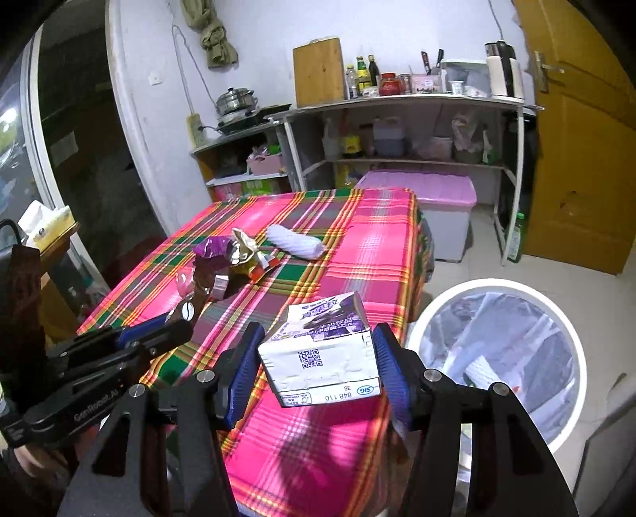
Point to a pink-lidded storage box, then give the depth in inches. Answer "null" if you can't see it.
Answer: (429, 207), 34.2 inches
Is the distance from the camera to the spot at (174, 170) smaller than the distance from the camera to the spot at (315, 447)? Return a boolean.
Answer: False
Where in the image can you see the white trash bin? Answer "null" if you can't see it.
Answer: (503, 344)
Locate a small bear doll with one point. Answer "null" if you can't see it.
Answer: null
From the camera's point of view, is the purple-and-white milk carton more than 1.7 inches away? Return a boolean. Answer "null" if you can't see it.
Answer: True
